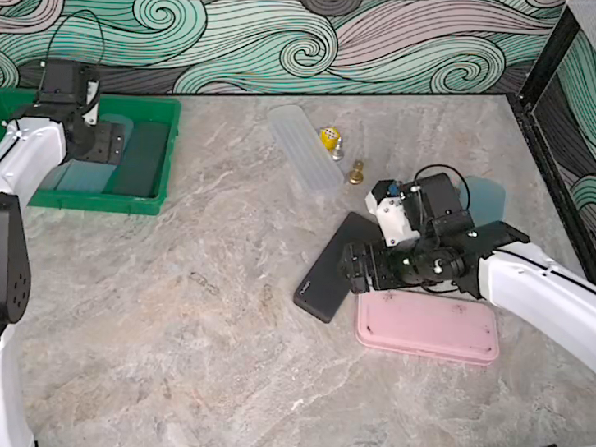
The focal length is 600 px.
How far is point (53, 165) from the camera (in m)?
0.71
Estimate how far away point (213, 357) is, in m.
0.89
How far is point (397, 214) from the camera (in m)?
0.83
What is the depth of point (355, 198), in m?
1.08
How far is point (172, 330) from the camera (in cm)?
91.6
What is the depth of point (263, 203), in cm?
107.0
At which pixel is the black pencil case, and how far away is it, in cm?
(337, 270), 87.1 cm
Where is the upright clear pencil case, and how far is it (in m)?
(303, 145), 1.136 m
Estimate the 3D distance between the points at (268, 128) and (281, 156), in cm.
7.3
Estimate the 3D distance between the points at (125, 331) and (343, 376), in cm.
33.4
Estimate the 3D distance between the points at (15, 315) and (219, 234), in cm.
50.1
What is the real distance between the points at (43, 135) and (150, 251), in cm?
37.6
